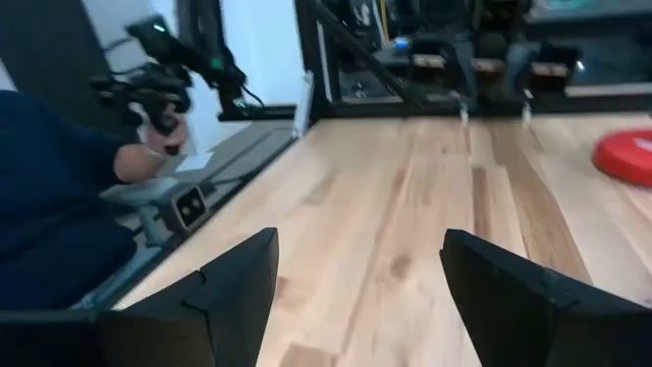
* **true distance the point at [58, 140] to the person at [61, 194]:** 10 centimeters
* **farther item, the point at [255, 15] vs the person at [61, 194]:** the point at [255, 15]
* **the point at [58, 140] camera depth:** 55 centimeters
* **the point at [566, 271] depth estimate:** 28 centimeters
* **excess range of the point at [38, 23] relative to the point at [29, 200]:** 100 centimeters
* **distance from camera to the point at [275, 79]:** 257 centimeters
